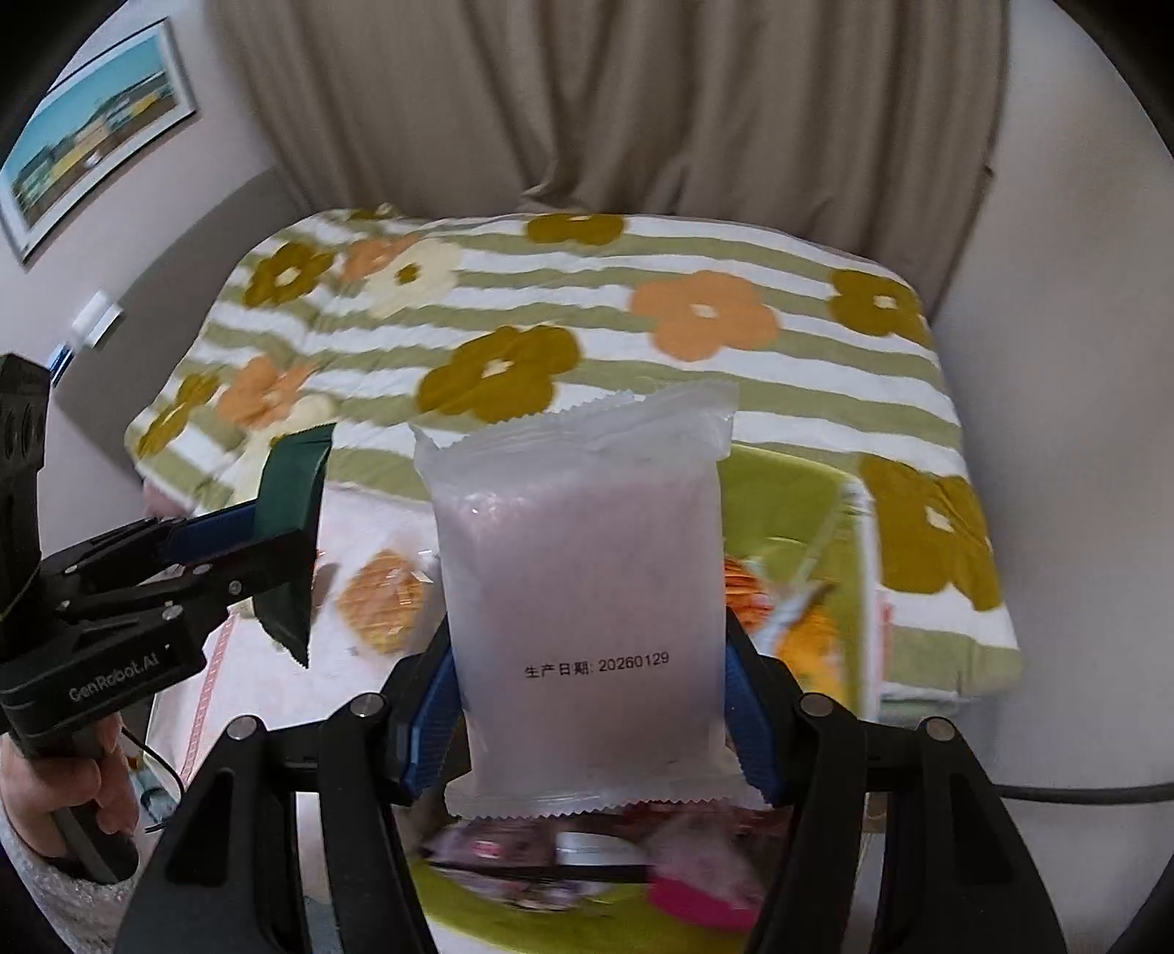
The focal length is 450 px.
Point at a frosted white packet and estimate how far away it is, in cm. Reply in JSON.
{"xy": [587, 587], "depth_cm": 9.3}
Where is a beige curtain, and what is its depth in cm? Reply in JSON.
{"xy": [587, 110], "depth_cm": 84.2}
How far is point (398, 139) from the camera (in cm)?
101.4
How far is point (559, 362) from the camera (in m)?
0.760
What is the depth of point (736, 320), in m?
0.764
